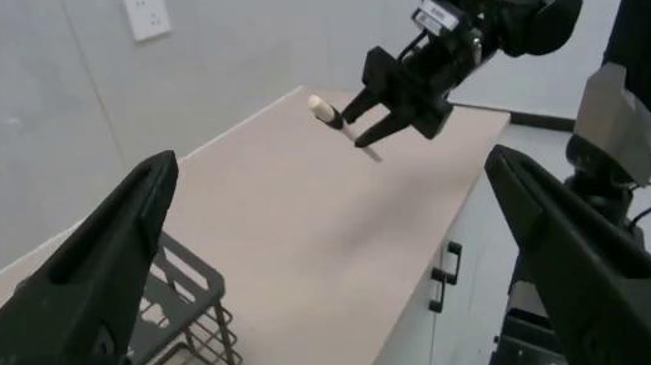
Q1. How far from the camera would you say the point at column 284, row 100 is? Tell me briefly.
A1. 116.1cm, roughly.

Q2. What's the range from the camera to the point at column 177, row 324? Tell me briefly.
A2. Estimated at 28.8cm.

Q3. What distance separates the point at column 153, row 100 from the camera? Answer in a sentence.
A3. It's about 77.6cm away.

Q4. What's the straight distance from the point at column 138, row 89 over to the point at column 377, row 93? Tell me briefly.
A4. 48.1cm

